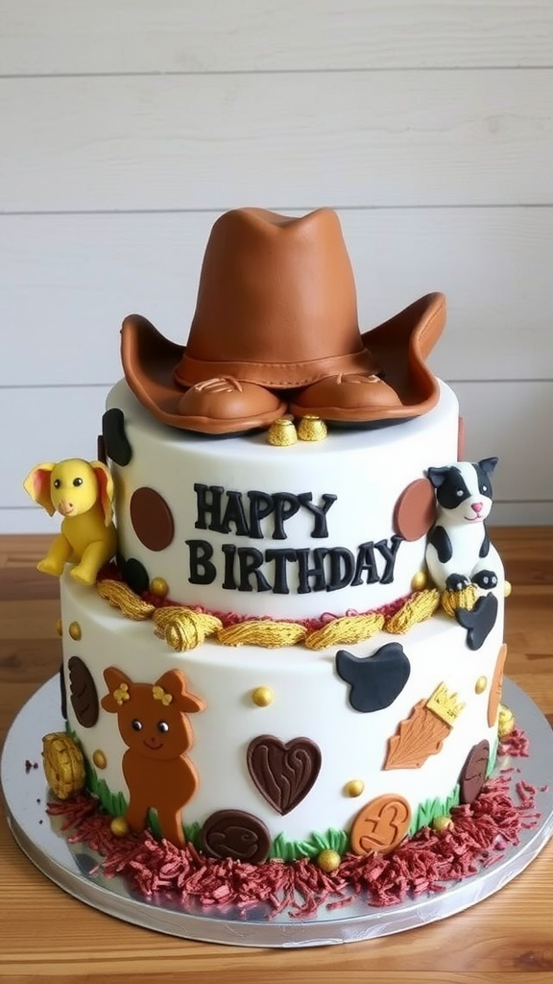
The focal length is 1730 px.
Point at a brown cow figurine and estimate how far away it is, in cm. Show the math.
Location: (155, 747)
Edge pixels: (147, 684), (168, 839)
Size in pixels = √((168 − 147)² + (839 − 684)²) = 156 px
Real size ≈ 8.2 cm
Distance from the camera = focal length × real size / size in pixels = 1730 × 8.2 / 156 = 90.9 cm
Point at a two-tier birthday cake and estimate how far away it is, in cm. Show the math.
Location: (276, 573)
Edge pixels: (276, 858), (281, 218)
Size in pixels = √((281 − 276)² + (858 − 218)²) = 640 px
Real size ≈ 33.3 cm
Distance from the camera = focal length × real size / size in pixels = 1730 × 33.3 / 640 = 90.0 cm
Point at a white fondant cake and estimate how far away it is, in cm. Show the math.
Location: (305, 693)
Edge pixels: (124, 385), (416, 826)
Size in pixels = √((416 − 124)² + (826 − 385)²) = 529 px
Real size ≈ 27.2 cm
Distance from the camera = focal length × real size / size in pixels = 1730 × 27.2 / 529 = 89.0 cm
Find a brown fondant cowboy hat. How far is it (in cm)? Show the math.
Location: (283, 335)
Edge pixels: (124, 335), (440, 332)
Size in pixels = √((440 − 124)² + (335 − 332)²) = 316 px
Real size ≈ 16.7 cm
Distance from the camera = focal length × real size / size in pixels = 1730 × 16.7 / 316 = 91.4 cm
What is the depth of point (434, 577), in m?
0.925
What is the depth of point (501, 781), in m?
0.981
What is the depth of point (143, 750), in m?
0.908
